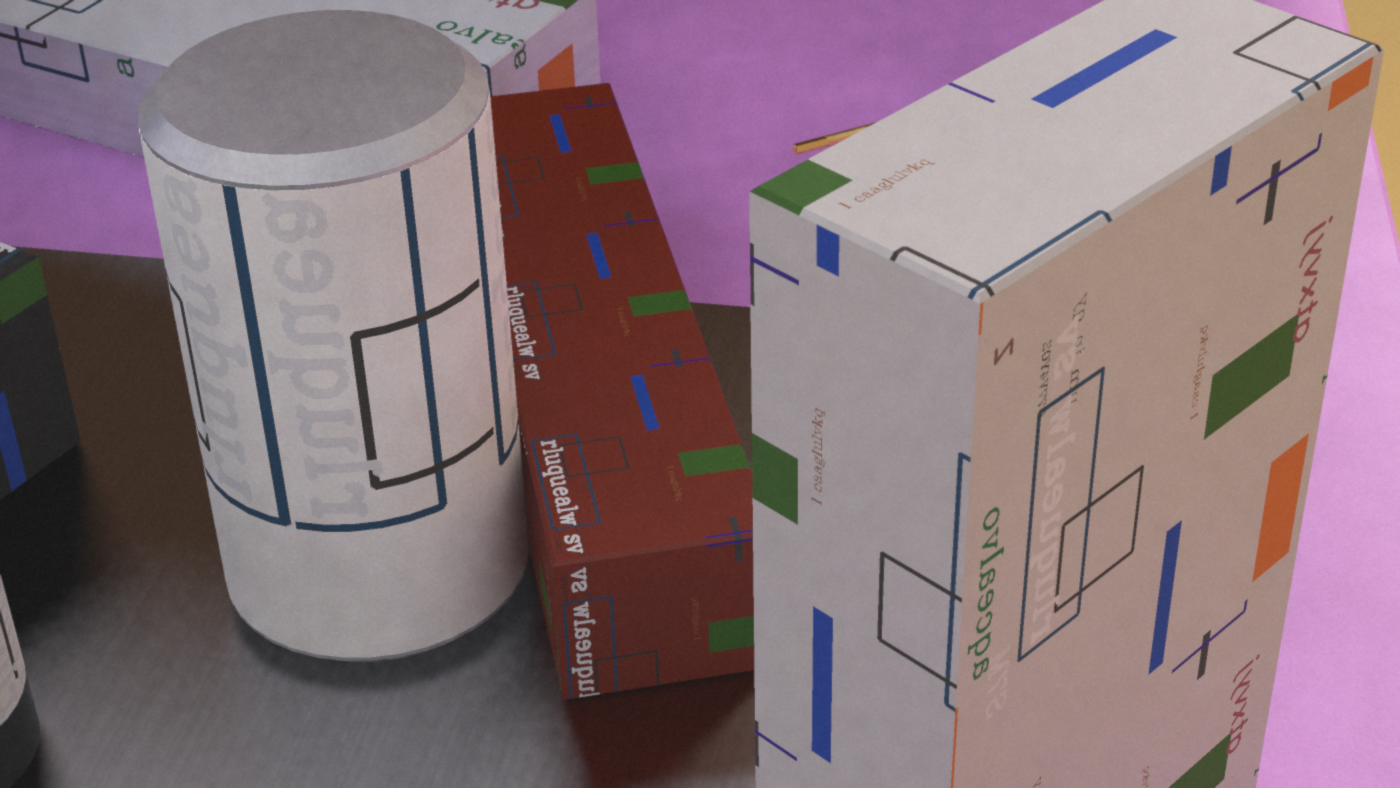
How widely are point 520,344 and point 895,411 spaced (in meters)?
0.227

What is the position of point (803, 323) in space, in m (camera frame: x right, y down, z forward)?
(0.013, -0.009, 0.286)

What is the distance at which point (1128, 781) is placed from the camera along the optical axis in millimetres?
352

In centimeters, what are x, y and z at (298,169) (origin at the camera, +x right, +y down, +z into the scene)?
(-7.1, -4.0, 39.7)

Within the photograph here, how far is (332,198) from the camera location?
0.399 meters

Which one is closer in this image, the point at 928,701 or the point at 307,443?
the point at 928,701

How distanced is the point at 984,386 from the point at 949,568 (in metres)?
0.029

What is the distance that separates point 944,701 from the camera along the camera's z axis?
0.983ft

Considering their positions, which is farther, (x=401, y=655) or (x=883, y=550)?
(x=401, y=655)

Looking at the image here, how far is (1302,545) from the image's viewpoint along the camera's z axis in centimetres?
49.3

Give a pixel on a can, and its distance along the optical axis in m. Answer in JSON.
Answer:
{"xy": [344, 326], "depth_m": 0.415}

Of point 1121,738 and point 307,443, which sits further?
point 307,443

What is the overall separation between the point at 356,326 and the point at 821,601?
139 millimetres

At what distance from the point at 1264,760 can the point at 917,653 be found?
0.167 m

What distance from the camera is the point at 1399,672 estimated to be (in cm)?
46.0

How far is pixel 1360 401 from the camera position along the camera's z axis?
1.760 feet

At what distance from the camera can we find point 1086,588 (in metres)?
0.312

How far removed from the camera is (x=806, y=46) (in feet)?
2.275
